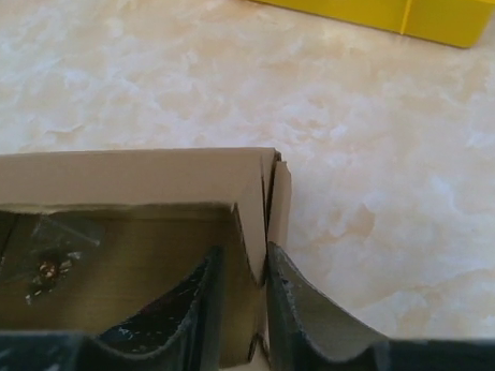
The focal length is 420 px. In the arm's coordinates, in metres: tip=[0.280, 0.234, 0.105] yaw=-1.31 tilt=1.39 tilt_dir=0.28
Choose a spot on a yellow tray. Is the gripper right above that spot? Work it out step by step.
Yellow tray: at (434, 1)
Where the gripper would land: (271, 316)
Offset right in the picture: about 0.111 m
Offset up in the picture: about 0.179 m
Picture right, in the arm's axes = (cos(yaw), sin(yaw)) = (cos(-1.31), sin(-1.31)) = (0.258, -0.966)
Picture up, in the arm's axes = (-sin(yaw), cos(yaw)) = (0.966, 0.258)
Move = offset right * picture right + offset up * picture up = 0.111 * (0.258, -0.966) + 0.179 * (0.966, 0.258) = (0.202, -0.061) m
Goal = tip + move = (0.280, 0.234) + (0.202, -0.061) = (0.482, 0.173) m
Length of the move = sqrt(0.202^2 + (-0.061)^2) = 0.211 m
Lined up (within 0.02 m)? 0.211 >= 0.02, so no
